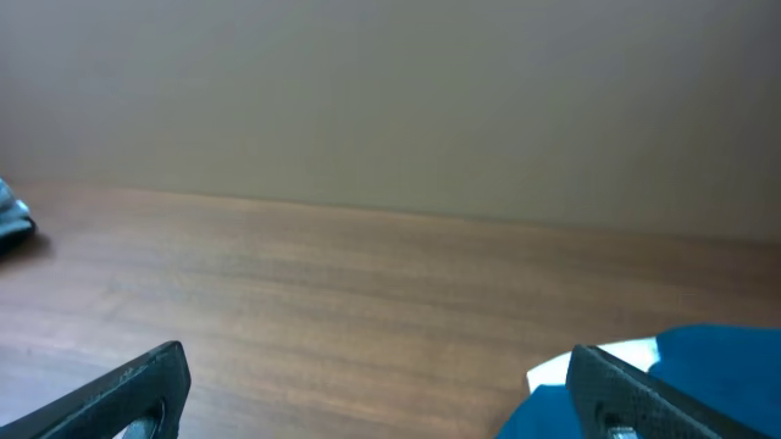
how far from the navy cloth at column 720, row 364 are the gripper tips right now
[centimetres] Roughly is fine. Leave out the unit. 36
